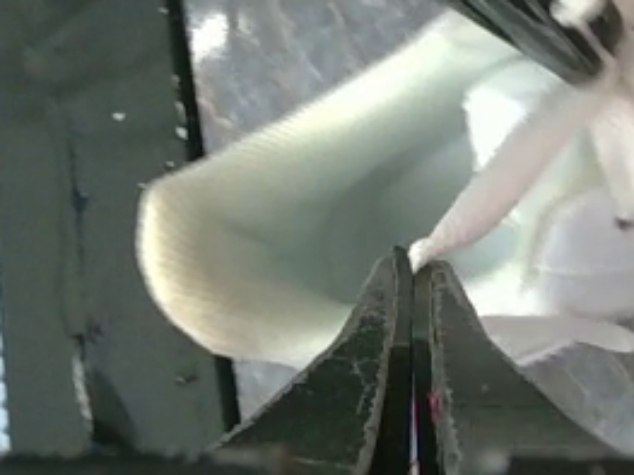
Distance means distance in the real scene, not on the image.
As the crow flies, pixel (x=543, y=220) to pixel (x=97, y=201) is 0.268 metres.
Along the camera's viewing axis, pixel (x=478, y=59) is 0.186 metres out.
Of pixel (x=505, y=8) and pixel (x=97, y=201), the one sitting further away is pixel (x=97, y=201).
